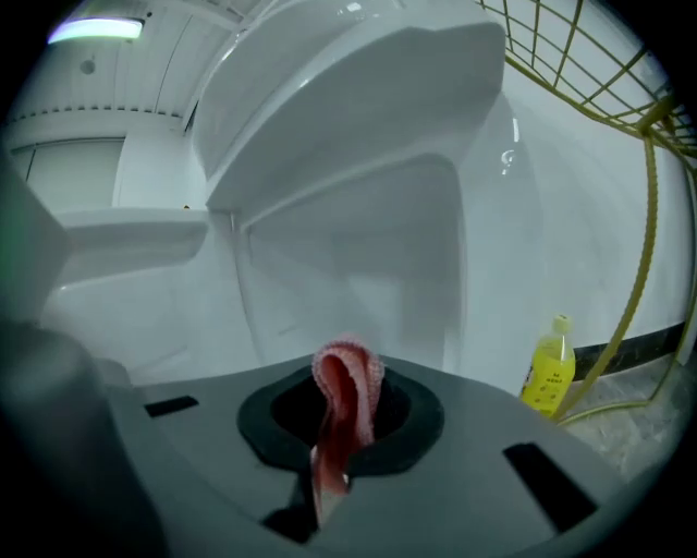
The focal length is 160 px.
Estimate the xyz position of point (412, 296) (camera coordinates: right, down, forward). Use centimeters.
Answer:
(9.8, 3.3, 24.2)

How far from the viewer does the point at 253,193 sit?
0.455 feet

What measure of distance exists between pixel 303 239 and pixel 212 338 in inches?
7.74

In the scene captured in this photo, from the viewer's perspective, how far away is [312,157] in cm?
9.5

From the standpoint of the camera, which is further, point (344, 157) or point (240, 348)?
point (240, 348)

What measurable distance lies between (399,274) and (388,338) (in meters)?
0.118

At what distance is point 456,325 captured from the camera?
20.2cm

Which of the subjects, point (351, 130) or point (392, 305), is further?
point (392, 305)

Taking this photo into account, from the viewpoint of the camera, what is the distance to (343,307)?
1.057 ft

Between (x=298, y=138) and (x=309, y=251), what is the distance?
19.6 centimetres

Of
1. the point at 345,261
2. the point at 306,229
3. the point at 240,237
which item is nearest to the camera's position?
the point at 240,237

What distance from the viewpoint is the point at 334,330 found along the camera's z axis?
30.9cm

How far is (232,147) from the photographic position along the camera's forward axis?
90 mm

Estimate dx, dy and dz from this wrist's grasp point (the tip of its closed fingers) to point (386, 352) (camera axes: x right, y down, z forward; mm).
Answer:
(76, 90, 178)

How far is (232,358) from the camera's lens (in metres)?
0.191

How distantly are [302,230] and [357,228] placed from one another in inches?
3.38

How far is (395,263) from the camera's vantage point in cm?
24.9

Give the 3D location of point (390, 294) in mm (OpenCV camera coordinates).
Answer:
(68, 32, 263)

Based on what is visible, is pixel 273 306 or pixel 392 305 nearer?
pixel 273 306

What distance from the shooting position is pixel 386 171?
0.085m

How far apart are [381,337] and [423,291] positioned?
4.55 inches

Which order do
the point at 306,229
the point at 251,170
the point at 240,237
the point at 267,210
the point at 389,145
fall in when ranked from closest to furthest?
the point at 389,145
the point at 251,170
the point at 267,210
the point at 240,237
the point at 306,229

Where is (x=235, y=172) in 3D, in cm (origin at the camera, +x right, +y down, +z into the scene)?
(-9.1, -8.3, 10.5)

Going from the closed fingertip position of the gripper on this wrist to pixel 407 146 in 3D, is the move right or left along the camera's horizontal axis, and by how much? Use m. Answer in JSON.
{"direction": "right", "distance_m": 0.038}

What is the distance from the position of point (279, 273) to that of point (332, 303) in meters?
0.120

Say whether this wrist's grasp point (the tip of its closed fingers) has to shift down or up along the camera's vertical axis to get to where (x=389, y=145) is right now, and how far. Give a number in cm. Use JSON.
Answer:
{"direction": "up", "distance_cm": 12.3}

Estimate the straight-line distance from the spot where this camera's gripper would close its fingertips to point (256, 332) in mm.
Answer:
162
